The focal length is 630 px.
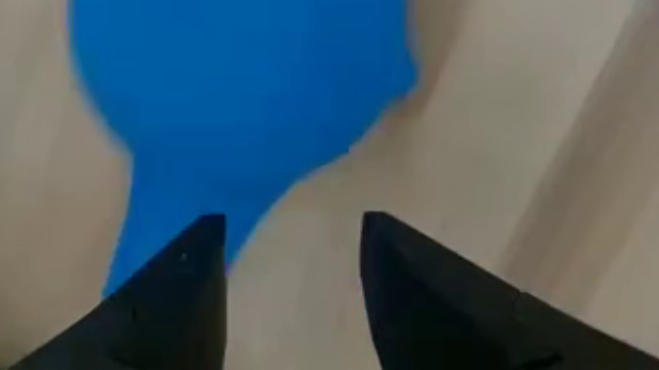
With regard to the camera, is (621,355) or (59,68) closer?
(621,355)

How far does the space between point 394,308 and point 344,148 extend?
7.2 cm

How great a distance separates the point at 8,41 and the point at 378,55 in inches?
4.15

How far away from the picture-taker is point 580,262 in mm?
186

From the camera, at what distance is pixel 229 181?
16.2 centimetres

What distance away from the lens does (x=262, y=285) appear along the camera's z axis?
18.7 cm

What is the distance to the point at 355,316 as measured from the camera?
19.0 cm

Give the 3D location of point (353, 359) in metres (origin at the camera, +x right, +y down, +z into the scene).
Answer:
(0.006, 0.051, 0.193)

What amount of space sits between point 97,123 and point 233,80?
50 mm

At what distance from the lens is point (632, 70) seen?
0.172 metres

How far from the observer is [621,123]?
176 millimetres

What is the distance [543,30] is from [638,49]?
2.4 centimetres

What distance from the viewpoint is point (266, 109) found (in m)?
0.154

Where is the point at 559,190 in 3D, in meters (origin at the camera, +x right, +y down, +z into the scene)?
(0.060, 0.001, 0.180)

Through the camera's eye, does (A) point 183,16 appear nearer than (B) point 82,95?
Yes

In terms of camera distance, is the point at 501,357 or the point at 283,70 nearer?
the point at 501,357

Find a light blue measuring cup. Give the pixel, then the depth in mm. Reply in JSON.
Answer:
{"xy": [247, 24], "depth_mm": 148}

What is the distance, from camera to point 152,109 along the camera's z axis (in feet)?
0.502
